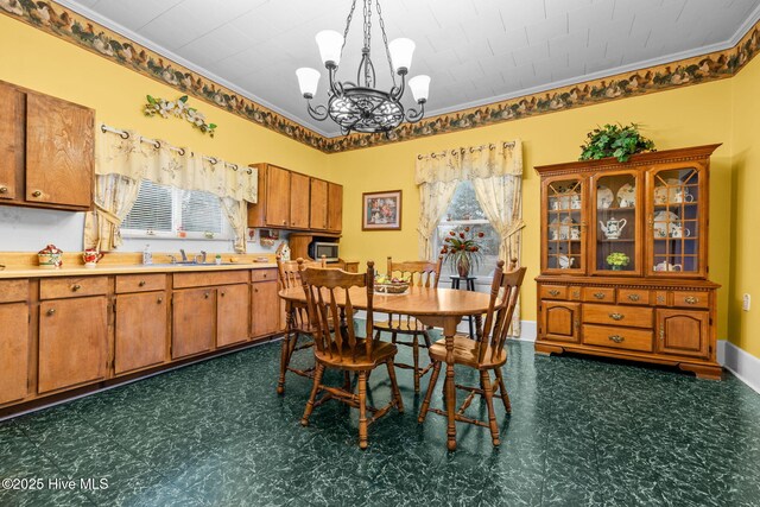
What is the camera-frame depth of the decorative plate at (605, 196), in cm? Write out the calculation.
Edge pixels: (604, 186), (604, 209)
True size parallel to the image plane ≈ 24.1 cm
Size in the image = 209 - 186 = 23 px
Focal length ≈ 340 px
Depth = focal length · true size / size in the image = 340 · 24.1 / 23 = 356.3 cm
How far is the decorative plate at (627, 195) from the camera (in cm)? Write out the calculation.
Edge pixels: (626, 183), (626, 207)
True size parallel to the image plane ≈ 24.7 cm
Size in the image = 207 - 183 = 24 px
Depth = focal length · true size / size in the image = 340 · 24.7 / 24 = 349.9 cm
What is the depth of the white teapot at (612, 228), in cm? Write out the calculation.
Edge pixels: (598, 222), (627, 222)
True size parallel to the image plane ≈ 30.7 cm
Size in the image = 627 - 598 = 29 px
Depth = focal length · true size / size in the image = 340 · 30.7 / 29 = 359.9 cm
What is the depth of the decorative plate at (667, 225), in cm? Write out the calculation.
Edge pixels: (653, 224), (681, 224)
True size parallel to the image plane ≈ 27.0 cm
Size in the image = 681 - 653 = 28 px
Depth = focal length · true size / size in the image = 340 · 27.0 / 28 = 327.9 cm
